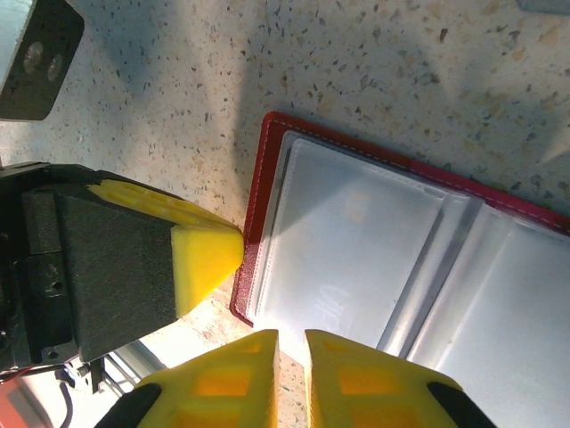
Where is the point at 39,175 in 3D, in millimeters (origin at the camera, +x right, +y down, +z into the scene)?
(-90, -15, 126)

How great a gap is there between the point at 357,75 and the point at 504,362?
0.332ft

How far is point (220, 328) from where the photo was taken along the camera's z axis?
0.660 feet

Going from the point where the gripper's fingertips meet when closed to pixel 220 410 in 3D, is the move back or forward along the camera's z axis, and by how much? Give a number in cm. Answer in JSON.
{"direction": "back", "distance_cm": 3.6}

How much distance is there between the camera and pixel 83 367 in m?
0.342

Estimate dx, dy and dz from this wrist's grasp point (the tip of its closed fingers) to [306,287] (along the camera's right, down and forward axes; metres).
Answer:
(0.007, -0.007, 0.046)

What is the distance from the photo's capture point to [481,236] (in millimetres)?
99

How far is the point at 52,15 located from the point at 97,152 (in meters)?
0.134

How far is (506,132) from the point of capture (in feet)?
0.316

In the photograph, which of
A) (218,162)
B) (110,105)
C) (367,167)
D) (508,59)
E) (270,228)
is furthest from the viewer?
(110,105)

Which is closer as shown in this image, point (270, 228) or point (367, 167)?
point (367, 167)

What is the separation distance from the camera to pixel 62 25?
0.117m

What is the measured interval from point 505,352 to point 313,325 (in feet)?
0.218

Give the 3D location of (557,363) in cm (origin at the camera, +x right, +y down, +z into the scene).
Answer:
(7.6, 4.1, 9.6)

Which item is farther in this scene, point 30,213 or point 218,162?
point 218,162

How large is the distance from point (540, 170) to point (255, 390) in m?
0.093

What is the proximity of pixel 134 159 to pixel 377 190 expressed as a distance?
156mm

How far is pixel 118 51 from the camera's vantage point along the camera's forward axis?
188 mm

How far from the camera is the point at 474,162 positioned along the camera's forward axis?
103 millimetres

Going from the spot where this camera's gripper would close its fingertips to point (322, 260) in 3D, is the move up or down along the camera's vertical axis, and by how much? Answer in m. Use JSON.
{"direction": "up", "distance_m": 0.019}

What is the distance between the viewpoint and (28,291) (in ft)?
0.376

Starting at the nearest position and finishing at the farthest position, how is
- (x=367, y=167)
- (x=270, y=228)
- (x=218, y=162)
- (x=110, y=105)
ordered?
(x=367, y=167) → (x=270, y=228) → (x=218, y=162) → (x=110, y=105)

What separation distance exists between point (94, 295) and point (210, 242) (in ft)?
0.137

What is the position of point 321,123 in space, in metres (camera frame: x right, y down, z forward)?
(0.013, -0.035, 0.129)

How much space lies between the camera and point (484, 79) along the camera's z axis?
0.315ft

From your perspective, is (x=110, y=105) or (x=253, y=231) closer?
(x=253, y=231)

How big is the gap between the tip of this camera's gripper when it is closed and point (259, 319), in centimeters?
7.6
